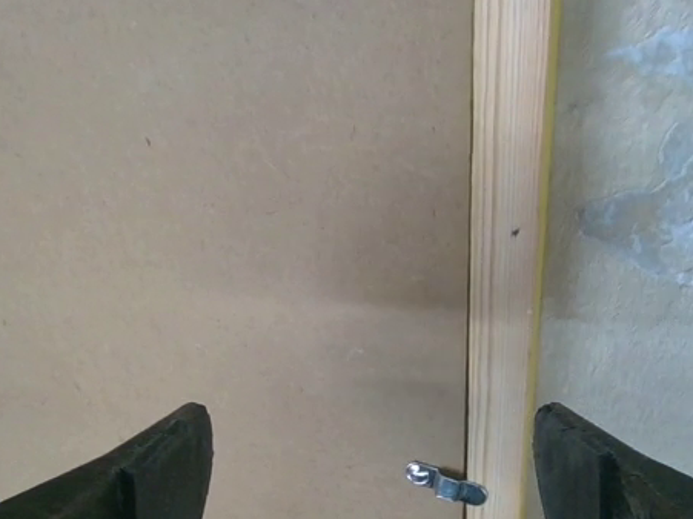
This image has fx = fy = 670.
Question: Operator question: is the small metal clip at column 455, row 490 to the gripper's left in this view? Answer in JSON.
Answer: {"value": false}

